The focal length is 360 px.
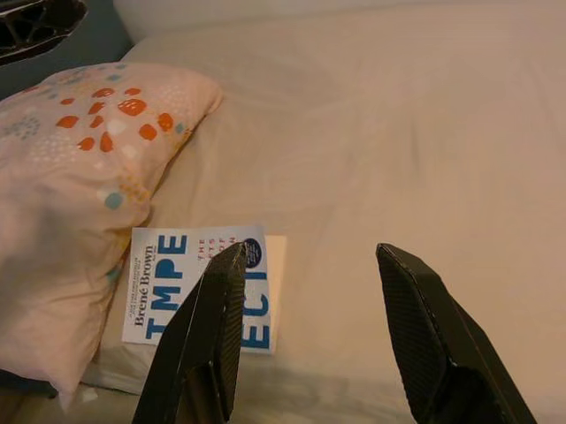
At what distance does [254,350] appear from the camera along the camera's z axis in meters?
0.393

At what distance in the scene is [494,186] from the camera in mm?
463

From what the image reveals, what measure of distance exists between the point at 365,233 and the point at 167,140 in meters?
0.345

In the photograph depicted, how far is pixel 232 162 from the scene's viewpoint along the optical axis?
0.589 metres

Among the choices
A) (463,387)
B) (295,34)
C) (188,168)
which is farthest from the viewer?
(295,34)

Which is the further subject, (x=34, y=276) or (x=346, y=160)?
(x=346, y=160)

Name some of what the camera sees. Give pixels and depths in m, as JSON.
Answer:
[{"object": "book", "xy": [180, 276], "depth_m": 0.443}]

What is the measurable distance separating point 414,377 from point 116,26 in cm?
107.2

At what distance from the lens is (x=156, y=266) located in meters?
0.454

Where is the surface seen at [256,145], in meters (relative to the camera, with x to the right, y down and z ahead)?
(-0.043, -0.105, 0.603)

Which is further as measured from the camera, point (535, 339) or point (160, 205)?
point (160, 205)

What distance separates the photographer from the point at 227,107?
0.696 m

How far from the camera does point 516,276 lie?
0.387m

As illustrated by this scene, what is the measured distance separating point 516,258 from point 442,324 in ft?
1.307

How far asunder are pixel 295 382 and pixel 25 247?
349 millimetres

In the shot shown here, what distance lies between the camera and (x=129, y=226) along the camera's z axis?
19.88 inches

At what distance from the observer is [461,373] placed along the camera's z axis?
2.66 inches

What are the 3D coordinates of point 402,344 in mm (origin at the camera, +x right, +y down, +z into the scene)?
(31, 35, 91)
